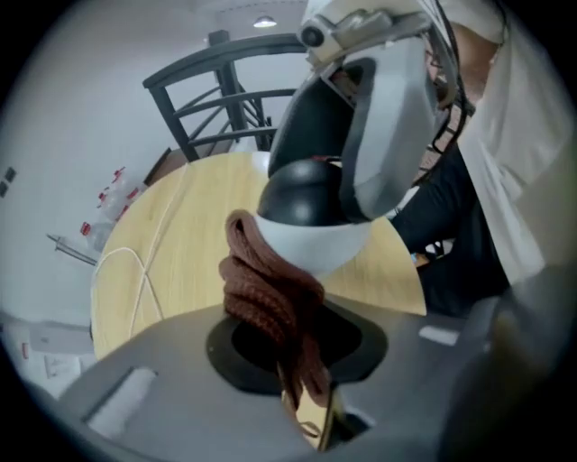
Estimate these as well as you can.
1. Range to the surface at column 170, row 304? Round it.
~11cm
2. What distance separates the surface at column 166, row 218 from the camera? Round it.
~17cm
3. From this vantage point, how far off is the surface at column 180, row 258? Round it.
~14cm
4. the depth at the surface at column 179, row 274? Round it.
~13cm
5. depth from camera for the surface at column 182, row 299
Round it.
~12cm
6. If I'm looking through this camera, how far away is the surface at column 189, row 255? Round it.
~14cm
